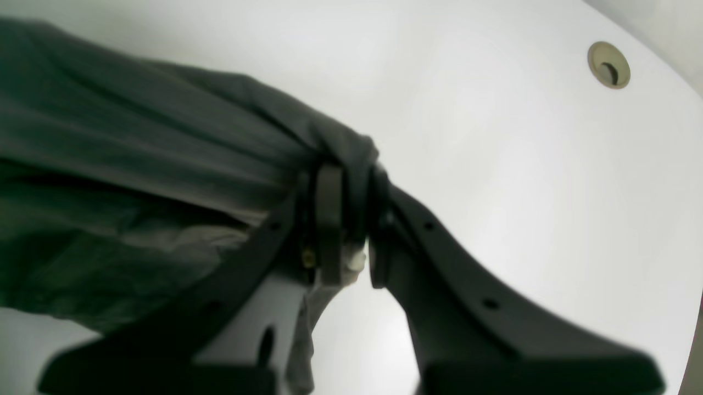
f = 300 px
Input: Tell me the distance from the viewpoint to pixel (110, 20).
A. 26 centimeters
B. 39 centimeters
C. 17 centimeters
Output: A
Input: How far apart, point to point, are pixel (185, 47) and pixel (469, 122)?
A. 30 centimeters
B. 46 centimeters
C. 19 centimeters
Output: A
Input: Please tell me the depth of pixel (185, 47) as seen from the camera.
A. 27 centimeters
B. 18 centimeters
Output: A
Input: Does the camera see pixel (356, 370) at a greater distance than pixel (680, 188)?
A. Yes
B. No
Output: B
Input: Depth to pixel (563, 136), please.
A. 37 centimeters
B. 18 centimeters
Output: A
